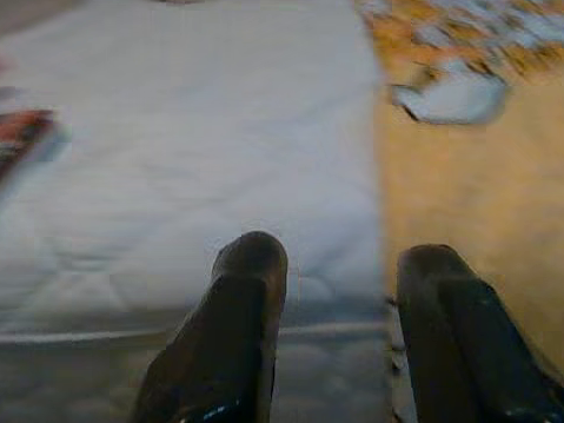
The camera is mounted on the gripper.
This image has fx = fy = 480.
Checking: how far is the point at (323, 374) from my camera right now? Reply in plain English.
Close to 17.3 inches.
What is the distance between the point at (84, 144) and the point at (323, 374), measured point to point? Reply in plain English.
14.4 inches
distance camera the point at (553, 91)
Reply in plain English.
About 20.5 inches.
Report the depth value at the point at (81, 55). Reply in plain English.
About 34.3 inches.
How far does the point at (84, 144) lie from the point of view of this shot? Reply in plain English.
Approximately 21.9 inches.
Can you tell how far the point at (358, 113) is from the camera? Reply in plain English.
Its depth is about 22.3 inches.
